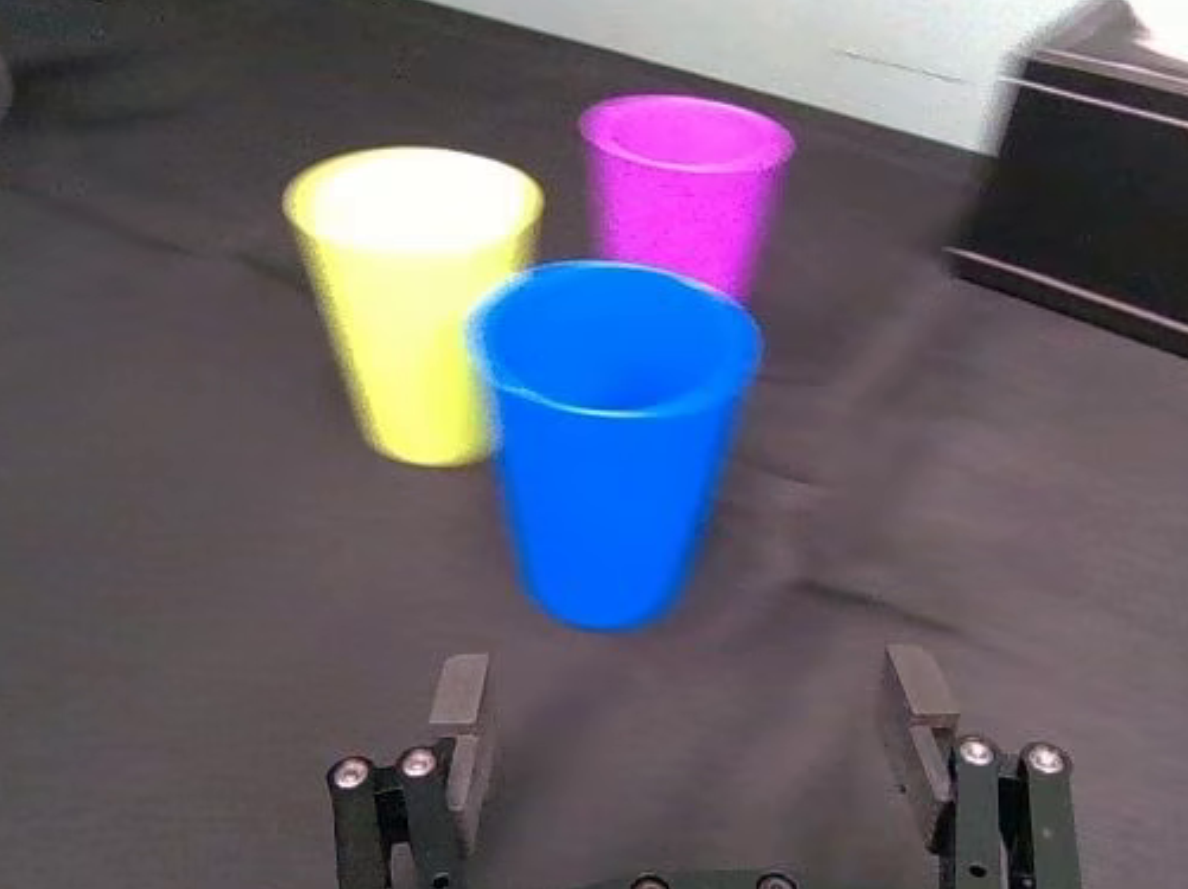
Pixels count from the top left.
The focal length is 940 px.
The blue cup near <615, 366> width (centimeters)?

5.7 cm.

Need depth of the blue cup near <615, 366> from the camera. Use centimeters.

25.7 cm.

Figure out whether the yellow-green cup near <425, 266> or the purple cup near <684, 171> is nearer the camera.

The yellow-green cup.

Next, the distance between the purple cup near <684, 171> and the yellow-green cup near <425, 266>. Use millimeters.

87 mm.

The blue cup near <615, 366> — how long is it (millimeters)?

91 mm.

